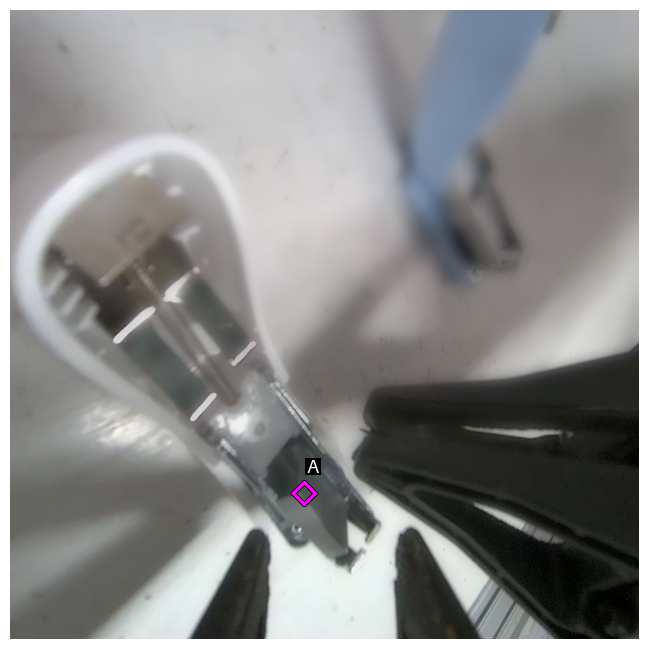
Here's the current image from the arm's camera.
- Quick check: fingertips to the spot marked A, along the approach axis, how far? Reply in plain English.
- In the pointing direction, the distance still to close between the jaws and the spot marked A is 0.8 cm.
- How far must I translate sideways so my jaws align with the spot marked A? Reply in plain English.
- Seen from the wrist camera, the spot marked A is offset from the fingertips by 0.5 cm to the left.
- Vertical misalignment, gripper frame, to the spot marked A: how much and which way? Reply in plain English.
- In the eye-in-hand camera, the up/down gap between the gripper's aim and the spot marked A is 0.8 cm up.
